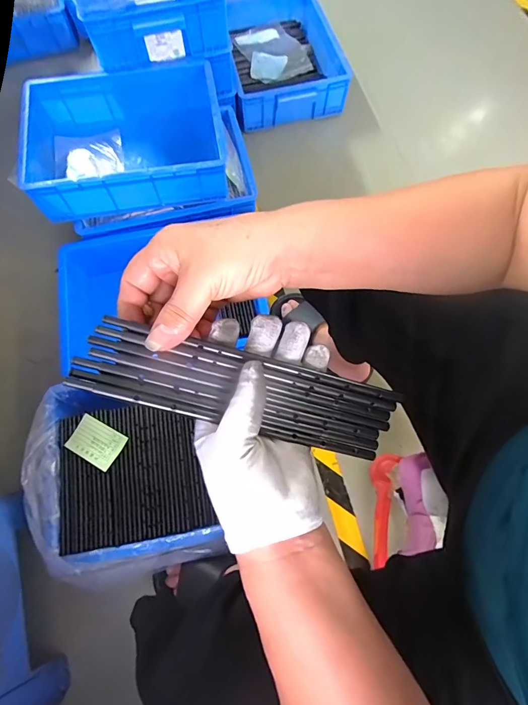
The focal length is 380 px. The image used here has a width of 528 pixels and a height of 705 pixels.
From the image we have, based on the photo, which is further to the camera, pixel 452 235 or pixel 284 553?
pixel 452 235

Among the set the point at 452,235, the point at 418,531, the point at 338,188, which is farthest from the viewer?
the point at 338,188

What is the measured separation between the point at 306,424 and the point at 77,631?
2.158ft

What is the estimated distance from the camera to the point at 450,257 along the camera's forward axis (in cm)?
28.0

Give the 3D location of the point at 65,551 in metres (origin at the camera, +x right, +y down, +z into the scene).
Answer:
(-0.314, 0.315, 0.593)

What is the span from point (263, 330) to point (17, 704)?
676 mm

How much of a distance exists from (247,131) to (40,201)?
0.59 meters

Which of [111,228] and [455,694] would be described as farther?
[111,228]

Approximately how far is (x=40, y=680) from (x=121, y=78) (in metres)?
1.16

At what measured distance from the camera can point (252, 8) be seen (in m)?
1.16

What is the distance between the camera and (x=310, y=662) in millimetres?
214

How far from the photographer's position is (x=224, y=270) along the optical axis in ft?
0.78

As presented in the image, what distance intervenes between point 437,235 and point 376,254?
0.05 metres

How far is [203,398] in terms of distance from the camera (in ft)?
0.84

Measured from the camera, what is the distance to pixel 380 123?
3.521ft

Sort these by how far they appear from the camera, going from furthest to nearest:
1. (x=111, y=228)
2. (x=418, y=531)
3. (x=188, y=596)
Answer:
(x=111, y=228), (x=188, y=596), (x=418, y=531)

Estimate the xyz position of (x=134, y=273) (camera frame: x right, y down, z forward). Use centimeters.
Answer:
(-9.1, -5.6, 26.3)

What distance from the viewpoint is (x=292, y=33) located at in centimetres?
118.7

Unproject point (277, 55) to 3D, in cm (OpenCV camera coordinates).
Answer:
(4.0, -88.4, 111.8)

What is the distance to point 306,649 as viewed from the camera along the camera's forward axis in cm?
21.5

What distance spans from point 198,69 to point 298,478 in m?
0.95

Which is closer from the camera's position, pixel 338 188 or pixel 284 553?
pixel 284 553

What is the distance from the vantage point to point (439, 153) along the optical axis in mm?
1075
